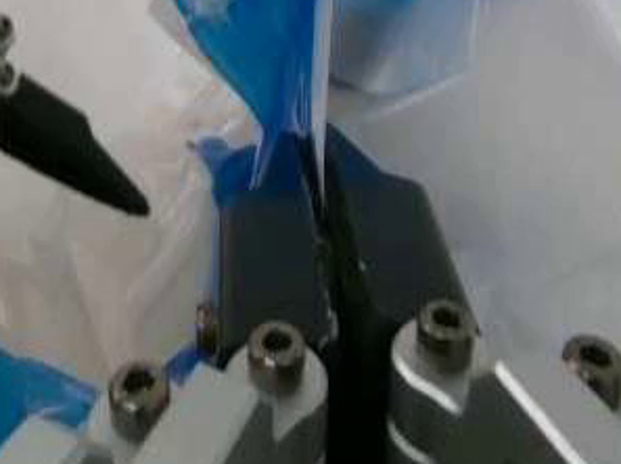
### What's the camera depth reading for the spot at pixel 256,247?
1: 106 mm
2: 57 mm
3: 198 mm
1

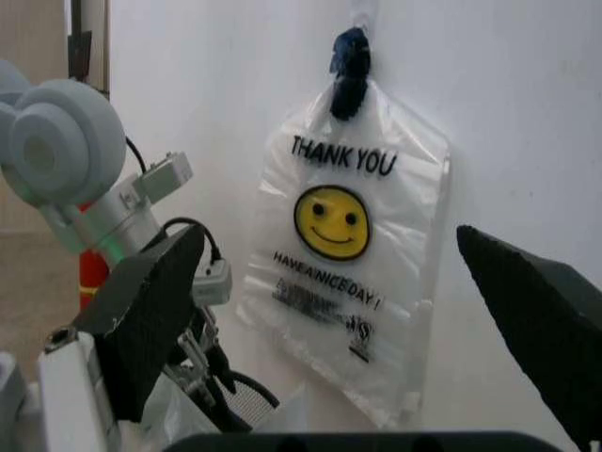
### What's the camera depth reading for the spot at pixel 354,398?
1: 310 mm
2: 451 mm
2

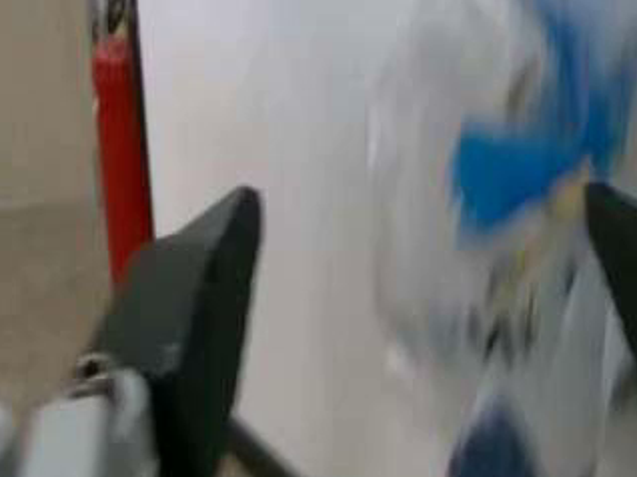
### What's the camera depth reading for the spot at pixel 39,197?
1: 1324 mm
2: 2092 mm
2

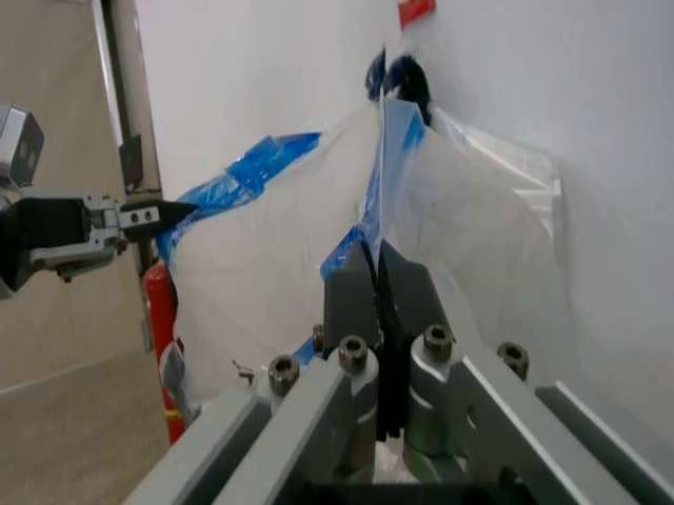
### What's the camera depth reading for the spot at pixel 31,471?
1: 2257 mm
2: 10356 mm
3: 1053 mm
4: 4834 mm
3

